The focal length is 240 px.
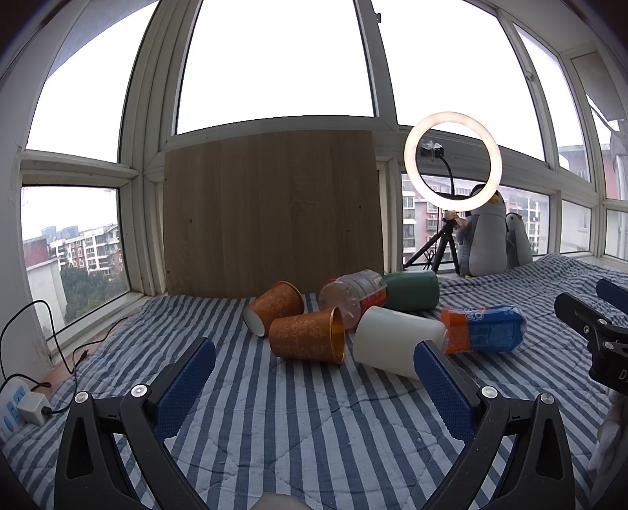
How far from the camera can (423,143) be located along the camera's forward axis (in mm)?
547

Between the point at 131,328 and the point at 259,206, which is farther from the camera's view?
the point at 259,206

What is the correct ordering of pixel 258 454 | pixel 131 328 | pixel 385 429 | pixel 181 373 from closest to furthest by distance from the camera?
1. pixel 181 373
2. pixel 258 454
3. pixel 385 429
4. pixel 131 328

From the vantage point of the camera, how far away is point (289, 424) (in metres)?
0.20

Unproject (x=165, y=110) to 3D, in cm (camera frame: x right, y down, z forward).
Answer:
(-45.3, -47.4, 50.6)

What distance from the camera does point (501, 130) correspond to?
0.62 meters

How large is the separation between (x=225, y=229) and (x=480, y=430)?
1.903 ft

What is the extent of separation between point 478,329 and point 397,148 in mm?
518

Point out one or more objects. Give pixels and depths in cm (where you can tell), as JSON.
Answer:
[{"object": "striped blanket", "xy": [306, 424], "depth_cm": 19.5}, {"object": "power strip", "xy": [12, 410]}, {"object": "wooden board", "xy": [273, 212], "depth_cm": 54.5}]

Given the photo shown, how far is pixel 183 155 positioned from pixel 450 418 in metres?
0.69

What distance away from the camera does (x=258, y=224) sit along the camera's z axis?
0.55 metres

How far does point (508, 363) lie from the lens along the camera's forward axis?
0.739ft

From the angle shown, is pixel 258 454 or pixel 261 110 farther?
pixel 261 110

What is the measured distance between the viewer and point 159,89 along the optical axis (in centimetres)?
47.5

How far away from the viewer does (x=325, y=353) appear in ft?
0.88

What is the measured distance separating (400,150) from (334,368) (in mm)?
570

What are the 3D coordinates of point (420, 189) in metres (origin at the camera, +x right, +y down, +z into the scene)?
(0.273, -0.205, 0.566)

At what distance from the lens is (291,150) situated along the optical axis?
53.0 centimetres
